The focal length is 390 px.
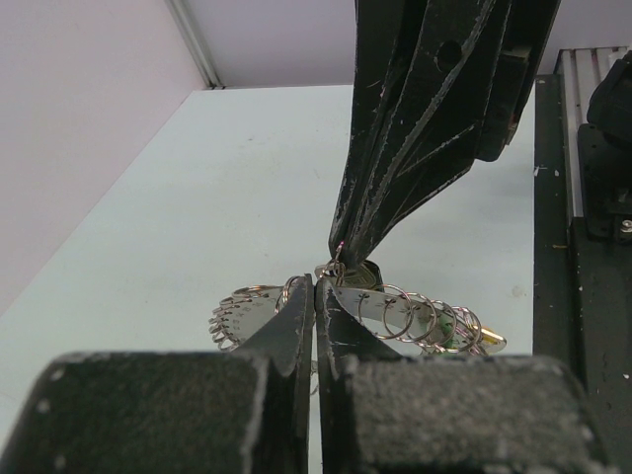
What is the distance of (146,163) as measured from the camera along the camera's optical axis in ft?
2.436

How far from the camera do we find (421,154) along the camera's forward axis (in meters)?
0.161

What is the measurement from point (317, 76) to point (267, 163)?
1.008 feet

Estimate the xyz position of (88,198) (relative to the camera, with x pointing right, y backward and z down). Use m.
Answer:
(-0.412, -0.683, -0.073)

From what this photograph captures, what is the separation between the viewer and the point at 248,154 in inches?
26.88

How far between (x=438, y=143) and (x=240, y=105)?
71.1 centimetres

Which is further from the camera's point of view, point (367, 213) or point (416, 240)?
point (416, 240)

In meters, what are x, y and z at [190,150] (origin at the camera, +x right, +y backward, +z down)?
(-0.246, -0.734, -0.171)

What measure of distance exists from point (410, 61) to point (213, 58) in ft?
2.878

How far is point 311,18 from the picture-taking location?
0.748 metres

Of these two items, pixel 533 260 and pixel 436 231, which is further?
pixel 436 231

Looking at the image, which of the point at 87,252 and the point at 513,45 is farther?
the point at 87,252

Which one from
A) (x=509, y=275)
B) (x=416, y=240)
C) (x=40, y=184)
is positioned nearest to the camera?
(x=509, y=275)

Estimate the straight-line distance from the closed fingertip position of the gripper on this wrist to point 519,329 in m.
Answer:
0.319

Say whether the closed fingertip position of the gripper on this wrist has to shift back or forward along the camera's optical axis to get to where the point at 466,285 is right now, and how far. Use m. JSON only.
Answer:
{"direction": "forward", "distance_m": 0.280}

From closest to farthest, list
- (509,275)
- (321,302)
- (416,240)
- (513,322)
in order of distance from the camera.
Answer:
1. (321,302)
2. (513,322)
3. (509,275)
4. (416,240)

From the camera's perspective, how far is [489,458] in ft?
0.097

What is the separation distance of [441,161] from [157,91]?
791 mm

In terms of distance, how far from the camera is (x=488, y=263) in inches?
17.40

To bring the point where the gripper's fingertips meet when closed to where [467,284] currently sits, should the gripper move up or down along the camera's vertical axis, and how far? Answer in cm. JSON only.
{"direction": "down", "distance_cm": 3.3}

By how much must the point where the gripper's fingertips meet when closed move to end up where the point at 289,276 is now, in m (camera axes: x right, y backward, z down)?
(-0.036, -0.345, 0.028)

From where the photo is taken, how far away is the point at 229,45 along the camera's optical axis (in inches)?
33.53

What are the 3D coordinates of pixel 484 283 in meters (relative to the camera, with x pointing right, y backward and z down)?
(0.183, -0.426, 0.049)

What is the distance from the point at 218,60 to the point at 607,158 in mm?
790

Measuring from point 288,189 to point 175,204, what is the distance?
19.9cm

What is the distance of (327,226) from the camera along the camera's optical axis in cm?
53.2

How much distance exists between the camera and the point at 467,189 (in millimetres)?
519
